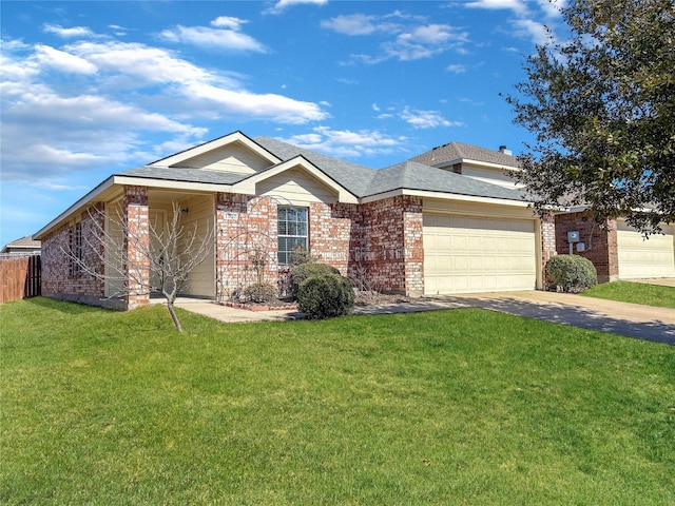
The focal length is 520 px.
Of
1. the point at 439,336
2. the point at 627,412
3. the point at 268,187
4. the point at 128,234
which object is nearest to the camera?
the point at 627,412

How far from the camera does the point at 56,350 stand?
8.77 m

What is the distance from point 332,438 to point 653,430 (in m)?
3.94

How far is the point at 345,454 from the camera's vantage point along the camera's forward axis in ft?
16.1

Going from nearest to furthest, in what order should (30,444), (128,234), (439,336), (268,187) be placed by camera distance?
(30,444), (439,336), (128,234), (268,187)

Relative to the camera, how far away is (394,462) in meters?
4.83

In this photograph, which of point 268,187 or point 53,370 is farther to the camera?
point 268,187

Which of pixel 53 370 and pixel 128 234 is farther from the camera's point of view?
pixel 128 234

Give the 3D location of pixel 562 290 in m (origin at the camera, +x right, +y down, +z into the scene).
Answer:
(7.94, 1.32, 18.31)

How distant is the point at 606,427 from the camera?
6.16m

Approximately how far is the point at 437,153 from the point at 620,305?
14.4m

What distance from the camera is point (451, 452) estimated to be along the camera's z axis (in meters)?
5.13

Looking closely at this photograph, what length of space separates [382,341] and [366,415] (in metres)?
3.11

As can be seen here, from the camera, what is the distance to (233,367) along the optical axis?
728 cm

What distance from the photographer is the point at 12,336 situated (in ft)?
35.9

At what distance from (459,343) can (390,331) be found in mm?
1264

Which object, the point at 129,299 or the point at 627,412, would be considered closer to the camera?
the point at 627,412

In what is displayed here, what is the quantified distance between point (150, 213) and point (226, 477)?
46.6 ft

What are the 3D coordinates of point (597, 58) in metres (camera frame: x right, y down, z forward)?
(5.61, -4.20, 11.21)

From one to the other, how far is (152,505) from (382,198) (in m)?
13.1

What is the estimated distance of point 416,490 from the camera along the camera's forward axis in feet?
14.2

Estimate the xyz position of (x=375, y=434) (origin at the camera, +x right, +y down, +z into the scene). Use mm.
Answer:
(402, 1898, 5414)

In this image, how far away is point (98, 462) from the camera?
4598 millimetres
